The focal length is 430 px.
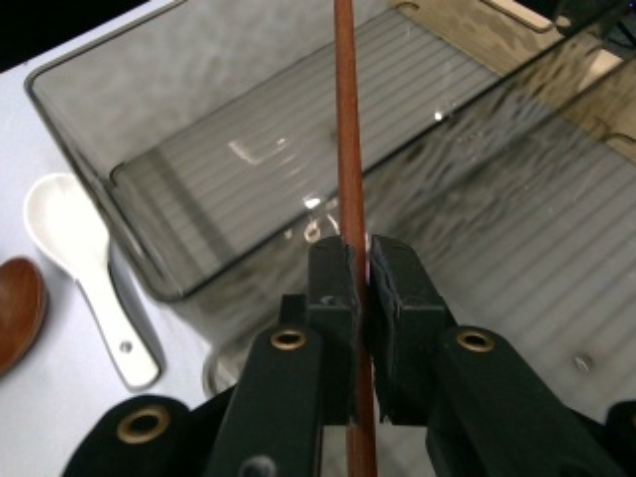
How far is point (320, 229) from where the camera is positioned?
0.163 metres

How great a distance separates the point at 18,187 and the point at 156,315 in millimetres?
142

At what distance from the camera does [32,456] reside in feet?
0.640

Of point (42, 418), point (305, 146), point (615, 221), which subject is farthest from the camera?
point (305, 146)

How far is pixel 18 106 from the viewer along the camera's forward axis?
12.48 inches

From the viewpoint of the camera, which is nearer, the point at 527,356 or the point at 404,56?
the point at 527,356

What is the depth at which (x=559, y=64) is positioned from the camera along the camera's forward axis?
198 mm

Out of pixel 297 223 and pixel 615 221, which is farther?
pixel 615 221

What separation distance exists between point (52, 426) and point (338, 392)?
193mm

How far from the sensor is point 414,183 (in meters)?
0.188

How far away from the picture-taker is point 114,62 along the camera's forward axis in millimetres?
231

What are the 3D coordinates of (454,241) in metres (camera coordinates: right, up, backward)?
(0.071, -0.002, -0.225)

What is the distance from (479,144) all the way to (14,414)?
257mm

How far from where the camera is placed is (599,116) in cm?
22.8

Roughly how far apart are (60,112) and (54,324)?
0.371 ft

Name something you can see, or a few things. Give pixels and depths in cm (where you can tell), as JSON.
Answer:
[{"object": "chopstick", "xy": [350, 150]}, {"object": "white ceramic spoon", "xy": [86, 269], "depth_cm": 22.8}]

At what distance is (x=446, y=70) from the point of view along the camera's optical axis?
0.947ft

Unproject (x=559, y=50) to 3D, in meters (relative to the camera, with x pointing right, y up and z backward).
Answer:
(0.105, 0.082, -0.188)
